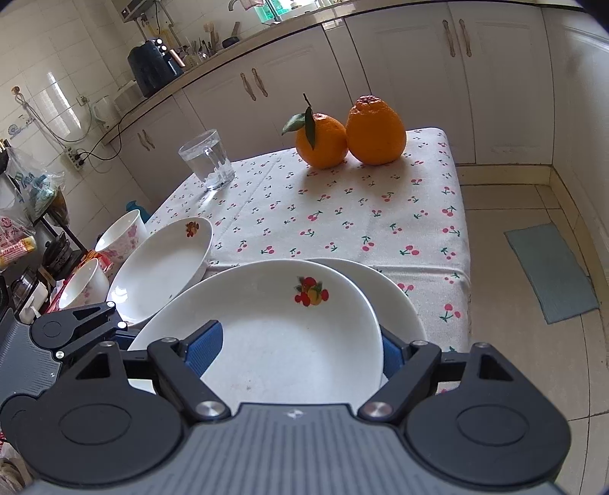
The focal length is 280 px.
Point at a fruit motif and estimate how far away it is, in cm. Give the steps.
Pixel: (309, 289)
Opposite edges: (311, 277), (311, 304)
Size in the image = 304 − 277 = 27 px
Real size ≈ 1.6 cm
Depth = focal length × real size ÷ size in the image = 280 × 1.6 ÷ 27 = 16.6 cm
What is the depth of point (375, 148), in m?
0.323
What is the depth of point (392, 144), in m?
0.315
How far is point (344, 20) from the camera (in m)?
0.707
